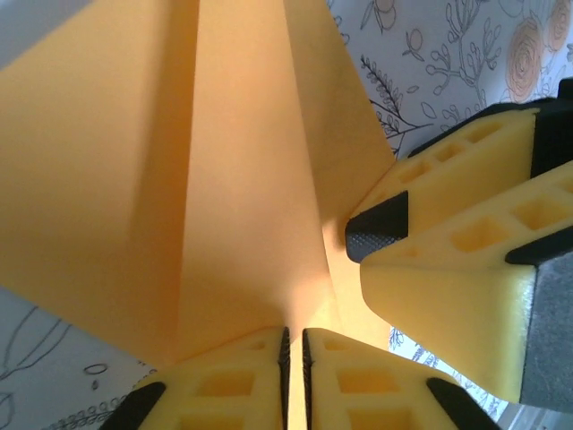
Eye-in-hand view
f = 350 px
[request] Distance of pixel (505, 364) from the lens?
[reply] Roughly 7 centimeters from the viewpoint.
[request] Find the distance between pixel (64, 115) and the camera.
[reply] It's about 6 centimeters away.
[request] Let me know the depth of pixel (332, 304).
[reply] It's roughly 10 centimeters from the lens.
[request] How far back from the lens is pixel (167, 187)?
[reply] Pixel (167, 187) sits about 8 centimeters away.
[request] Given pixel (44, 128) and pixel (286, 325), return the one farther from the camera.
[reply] Pixel (286, 325) sits farther back.
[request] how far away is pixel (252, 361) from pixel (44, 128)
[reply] It comes to 6 centimeters.
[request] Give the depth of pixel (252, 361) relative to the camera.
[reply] Close to 7 centimeters.
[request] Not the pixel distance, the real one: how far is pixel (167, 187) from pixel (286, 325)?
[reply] It's about 5 centimeters.
